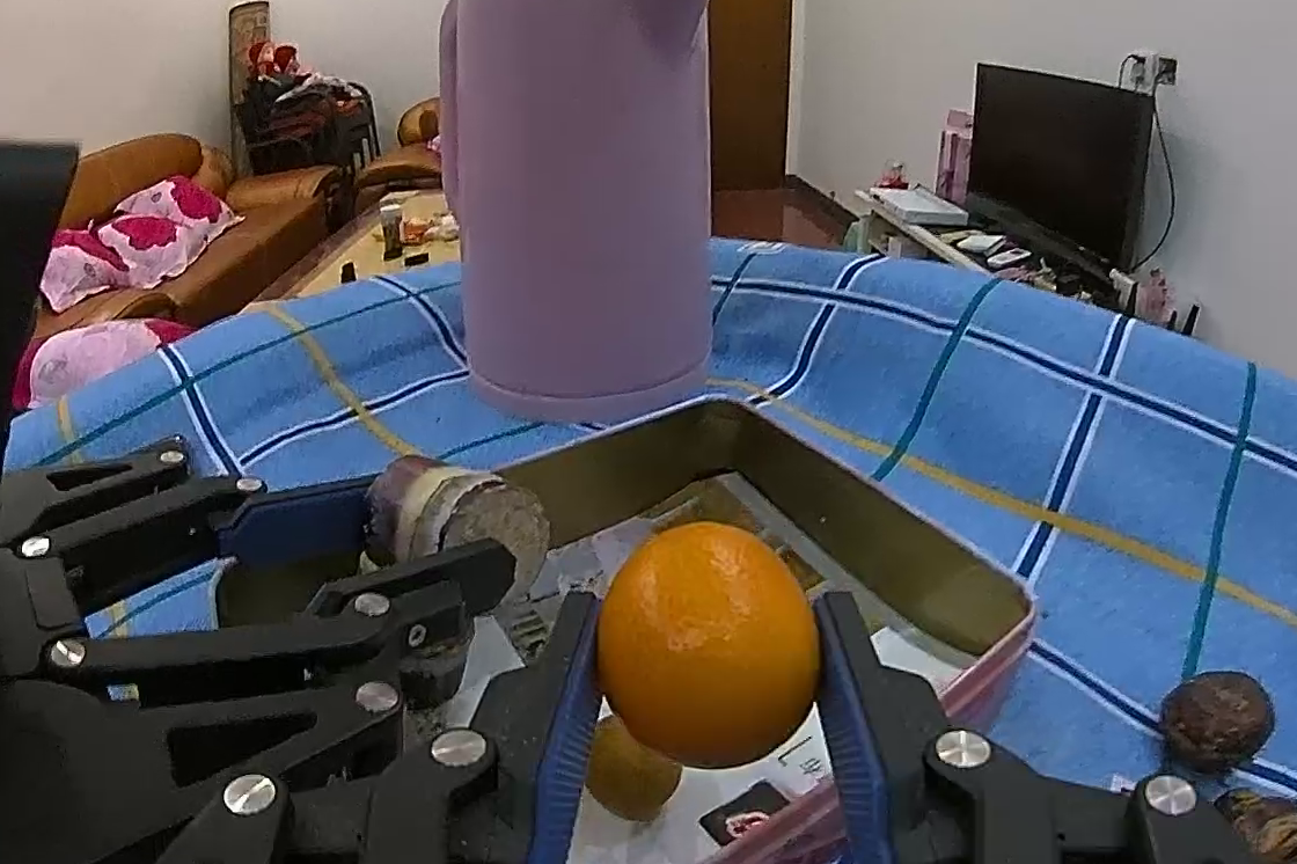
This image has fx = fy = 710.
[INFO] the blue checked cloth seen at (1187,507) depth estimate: 26 cm
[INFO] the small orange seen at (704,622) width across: 4 cm
